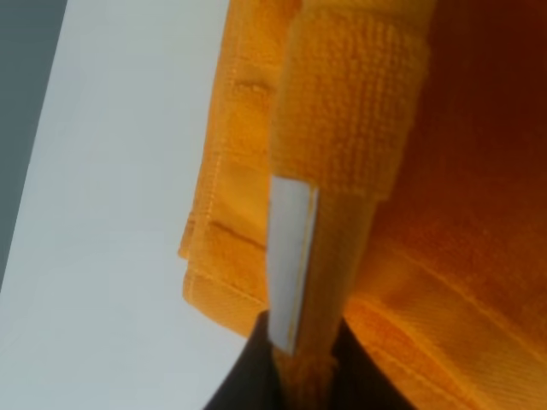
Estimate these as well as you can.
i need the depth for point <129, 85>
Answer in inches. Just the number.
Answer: 9.1
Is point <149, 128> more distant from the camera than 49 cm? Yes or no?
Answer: no
